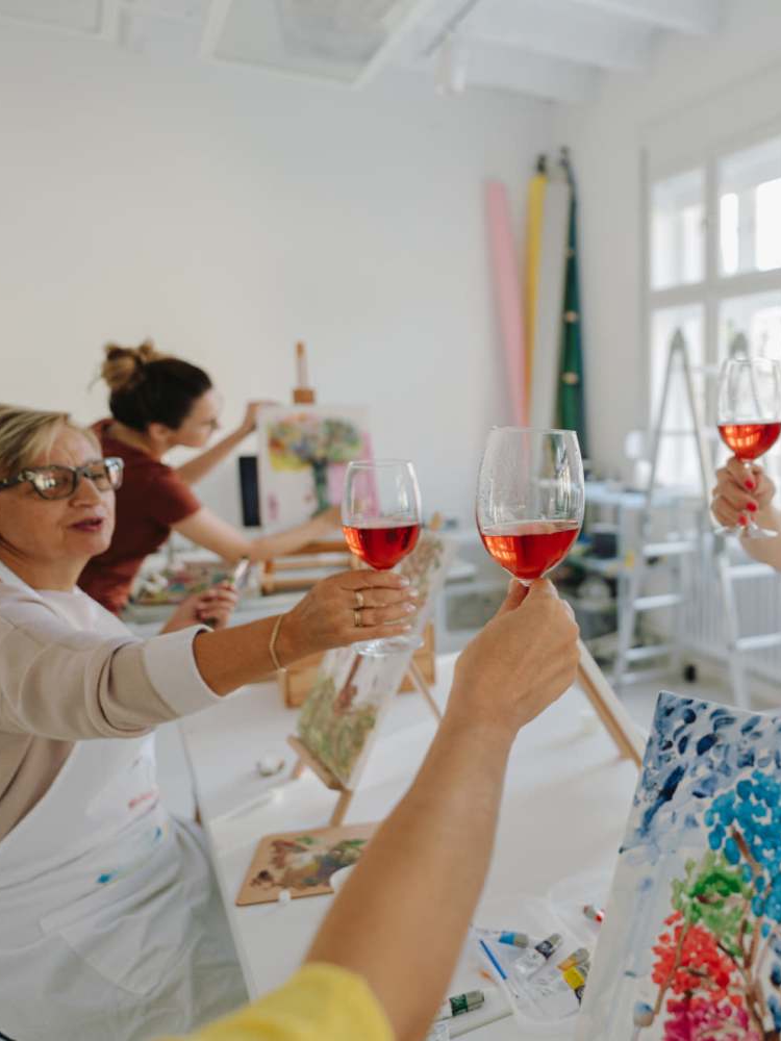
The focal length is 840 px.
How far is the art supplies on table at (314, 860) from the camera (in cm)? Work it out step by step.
Edge pixels: (236, 904), (374, 825)
Real size ≈ 25.3 cm
Apparent size = √((374 − 236)² + (904 − 825)²) = 159 px
Distance = focal length × real size / apparent size = 840 × 25.3 / 159 = 133.7 cm
